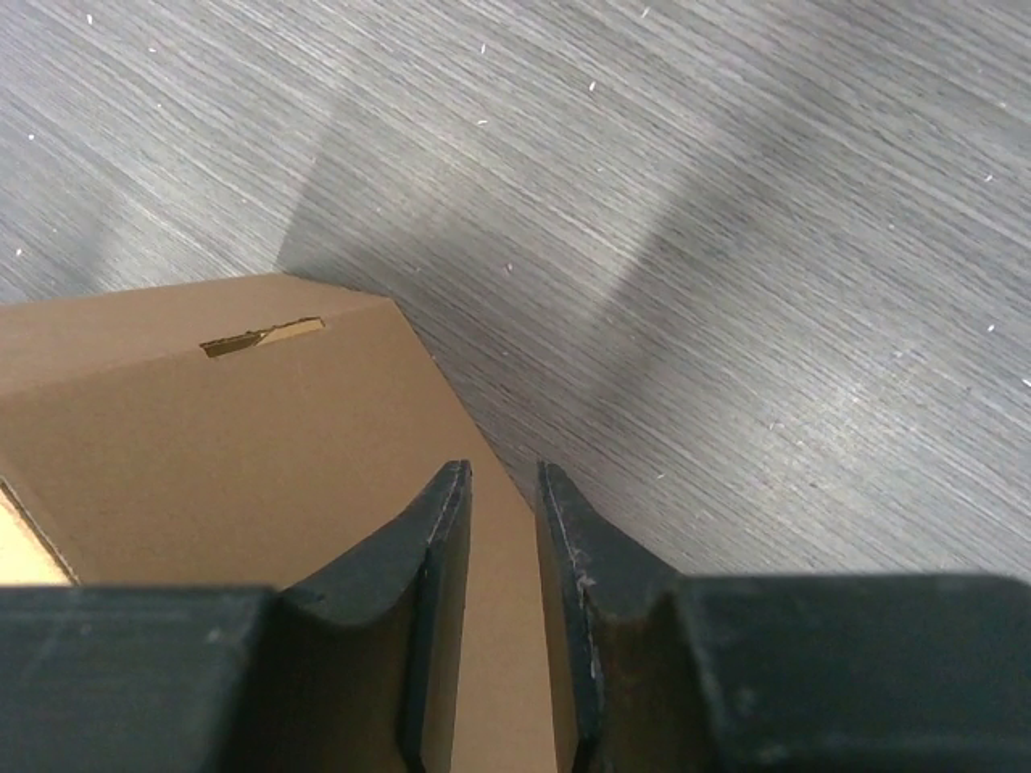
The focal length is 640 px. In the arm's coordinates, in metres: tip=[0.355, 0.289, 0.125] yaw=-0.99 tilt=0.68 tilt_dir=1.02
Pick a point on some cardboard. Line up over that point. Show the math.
Cardboard: at (227, 430)
Where the gripper would land: (594, 369)
Error right in the picture ≈ -0.063 m
Error up in the picture ≈ 0.008 m (as if seen from straight overhead; perspective puts the point's pixel below the landing spot)
Picture right, in the arm's axes = (cos(yaw), sin(yaw)) = (cos(-0.99), sin(-0.99)) = (0.549, -0.836)
Picture up, in the arm's axes = (-sin(yaw), cos(yaw)) = (0.836, 0.549)
Move = error right * picture right + error up * picture up = -0.063 * (0.549, -0.836) + 0.008 * (0.836, 0.549) = (-0.028, 0.057) m
Target = tip + move = (0.355, 0.289) + (-0.028, 0.057) = (0.327, 0.346) m
Distance to move = sqrt((-0.028)^2 + 0.057^2) = 0.064 m
Already lined up (within 0.02 m)? 0.064 >= 0.02, so no
